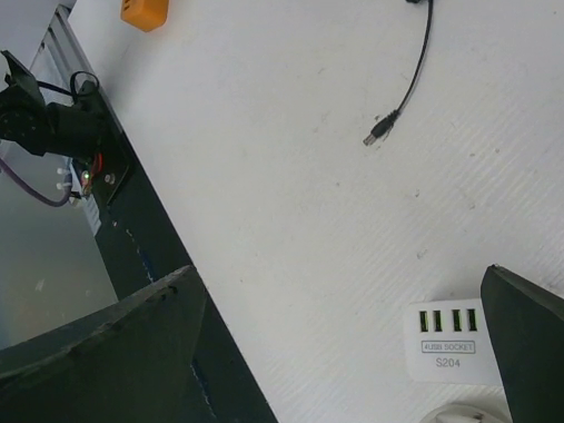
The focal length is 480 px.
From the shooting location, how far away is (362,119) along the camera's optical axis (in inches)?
14.65

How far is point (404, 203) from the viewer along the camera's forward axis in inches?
13.23

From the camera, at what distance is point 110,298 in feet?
1.933

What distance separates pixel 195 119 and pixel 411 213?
0.279 m

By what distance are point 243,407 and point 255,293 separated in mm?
99

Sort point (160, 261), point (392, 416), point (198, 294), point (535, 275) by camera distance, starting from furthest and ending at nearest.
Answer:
1. point (160, 261)
2. point (392, 416)
3. point (535, 275)
4. point (198, 294)

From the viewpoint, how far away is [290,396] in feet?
1.254

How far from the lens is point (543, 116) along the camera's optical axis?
0.276 metres

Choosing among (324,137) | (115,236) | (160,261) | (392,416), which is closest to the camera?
(392,416)

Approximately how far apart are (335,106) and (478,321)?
8.29 inches

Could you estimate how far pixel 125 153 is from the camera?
60.7 centimetres

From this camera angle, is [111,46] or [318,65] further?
[111,46]

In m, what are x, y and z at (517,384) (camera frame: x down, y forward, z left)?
(0.044, 0.113, -0.059)

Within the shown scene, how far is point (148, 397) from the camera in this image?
0.114m

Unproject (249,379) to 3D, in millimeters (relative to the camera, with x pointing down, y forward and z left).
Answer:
(145, 420, 27)

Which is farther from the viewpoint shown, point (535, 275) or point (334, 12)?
point (334, 12)

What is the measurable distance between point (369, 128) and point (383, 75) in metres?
0.042

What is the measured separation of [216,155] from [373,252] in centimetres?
21.0

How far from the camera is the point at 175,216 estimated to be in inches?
20.55

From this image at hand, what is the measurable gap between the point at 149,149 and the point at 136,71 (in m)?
0.113

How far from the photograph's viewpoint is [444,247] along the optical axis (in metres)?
0.310

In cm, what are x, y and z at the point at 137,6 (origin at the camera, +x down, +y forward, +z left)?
(-23.3, 57.4, 16.1)

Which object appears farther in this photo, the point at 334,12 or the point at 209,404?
the point at 209,404
